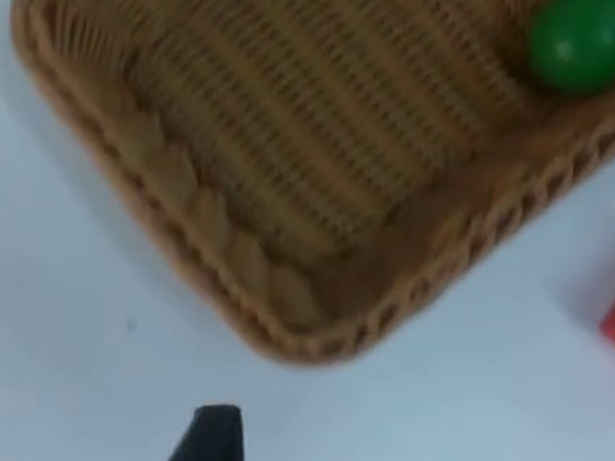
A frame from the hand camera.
Need the farther of the spot at pixel (18,135) and the spot at pixel (143,161) from the camera.
(A) the spot at pixel (143,161)
(B) the spot at pixel (18,135)
Answer: (B)
Say the depth of the spot at pixel (582,345).
(A) 14.7 inches
(B) 25.6 inches
Answer: (A)
Seen from the camera, which is farther off, the spot at pixel (409,280) or the spot at pixel (587,268)?
(A) the spot at pixel (587,268)
(B) the spot at pixel (409,280)
Answer: (A)
From where this photo was taken, how far away is the spot at pixel (413,307)?
(A) 12.3 inches
(B) 19.4 inches
(C) 48.1 inches
(D) 30.5 inches
Answer: (A)
What's the range from the camera to the spot at pixel (420,191)?
(A) 61.5 inches
(B) 14.6 inches
(C) 23.6 inches
(D) 38.1 inches
Answer: (B)
Please determine how far apart the spot at pixel (18,135) and the spot at pixel (409,280) are.
(A) 31.5 inches
(B) 7.4 inches
(C) 65.0 inches
(D) 15.3 inches
Answer: (B)
